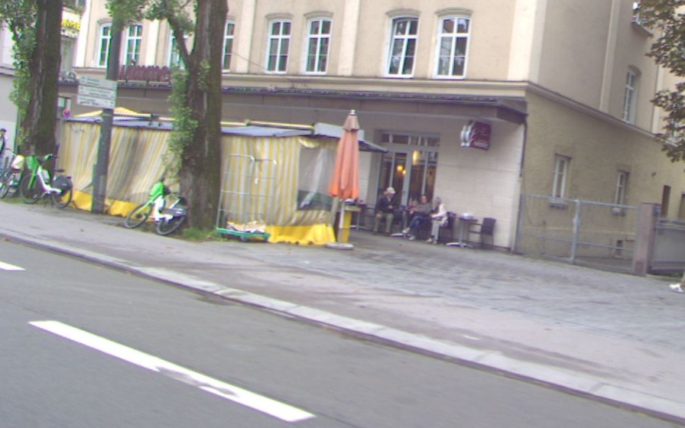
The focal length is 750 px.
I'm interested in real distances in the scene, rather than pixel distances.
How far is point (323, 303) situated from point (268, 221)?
22.1ft

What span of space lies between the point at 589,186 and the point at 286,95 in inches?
370

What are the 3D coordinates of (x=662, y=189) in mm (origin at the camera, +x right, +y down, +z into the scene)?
(12069, -882, 26980)

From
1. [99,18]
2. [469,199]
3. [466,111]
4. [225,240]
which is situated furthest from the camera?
[99,18]

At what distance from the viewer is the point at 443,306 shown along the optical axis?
10.0 m

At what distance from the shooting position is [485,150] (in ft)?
63.8

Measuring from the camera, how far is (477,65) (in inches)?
779

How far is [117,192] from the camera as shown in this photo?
61.4ft

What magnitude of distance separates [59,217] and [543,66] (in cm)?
1173

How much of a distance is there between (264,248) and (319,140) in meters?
3.37

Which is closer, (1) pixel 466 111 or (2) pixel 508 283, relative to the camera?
(2) pixel 508 283

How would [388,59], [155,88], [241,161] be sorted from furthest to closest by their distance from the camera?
[155,88], [388,59], [241,161]

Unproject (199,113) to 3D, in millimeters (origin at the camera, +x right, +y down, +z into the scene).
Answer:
(-2792, -1944, 16006)

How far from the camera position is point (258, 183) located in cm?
1607

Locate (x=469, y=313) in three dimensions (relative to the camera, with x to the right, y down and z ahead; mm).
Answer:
(1629, 1238, 9605)

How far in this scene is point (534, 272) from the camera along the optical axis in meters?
15.2

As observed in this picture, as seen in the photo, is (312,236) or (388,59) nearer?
(312,236)

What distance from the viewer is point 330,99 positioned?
21437 mm

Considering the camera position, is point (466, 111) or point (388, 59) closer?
point (466, 111)

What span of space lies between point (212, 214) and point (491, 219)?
7.06 m

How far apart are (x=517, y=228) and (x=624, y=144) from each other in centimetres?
725

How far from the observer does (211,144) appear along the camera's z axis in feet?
52.9

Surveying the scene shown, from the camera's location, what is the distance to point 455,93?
20.2m
